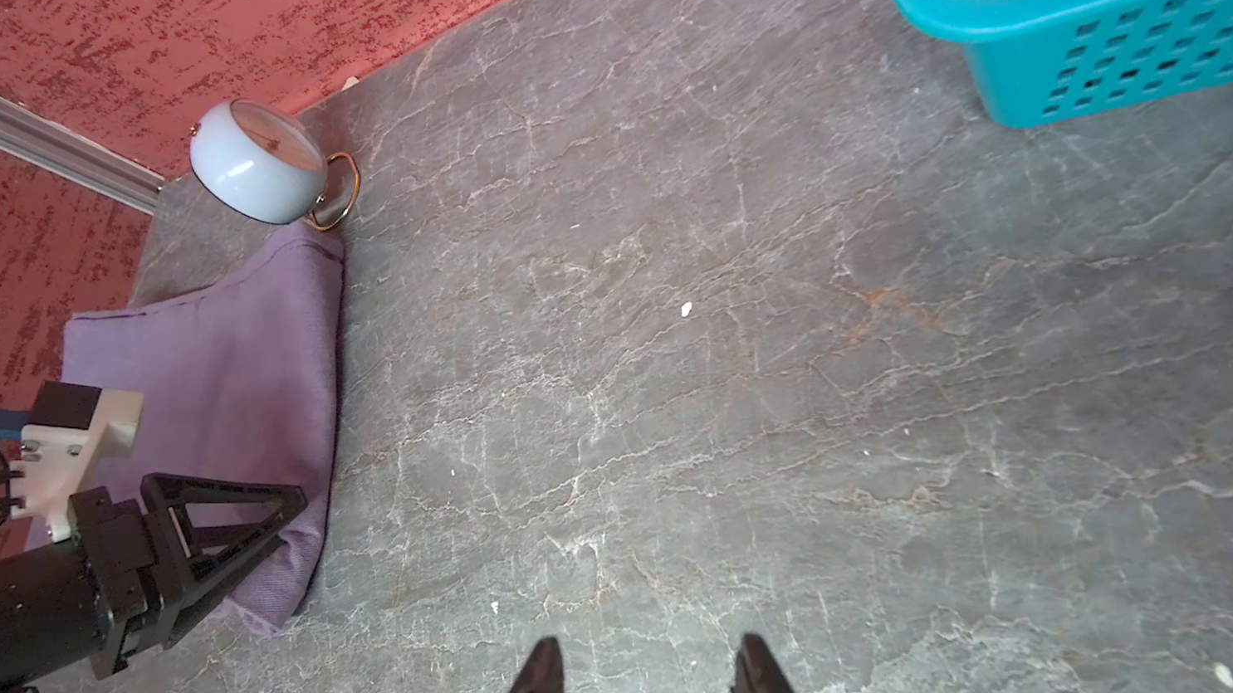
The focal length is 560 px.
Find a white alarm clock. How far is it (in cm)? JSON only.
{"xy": [256, 163], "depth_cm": 41.0}
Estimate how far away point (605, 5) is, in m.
0.394
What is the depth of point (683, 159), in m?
0.327
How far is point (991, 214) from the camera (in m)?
0.243
